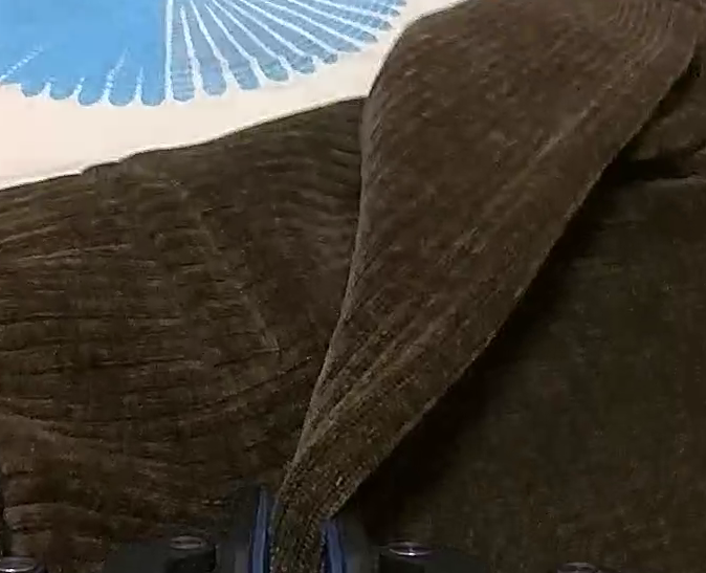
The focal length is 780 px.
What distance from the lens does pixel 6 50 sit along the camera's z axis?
0.35 metres

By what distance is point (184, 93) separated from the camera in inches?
13.42

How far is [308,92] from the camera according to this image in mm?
351

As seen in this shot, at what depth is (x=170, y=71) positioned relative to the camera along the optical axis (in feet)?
1.16

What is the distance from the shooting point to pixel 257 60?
36.6 cm

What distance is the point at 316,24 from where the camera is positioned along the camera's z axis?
0.40m

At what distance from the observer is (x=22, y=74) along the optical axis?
1.118 feet
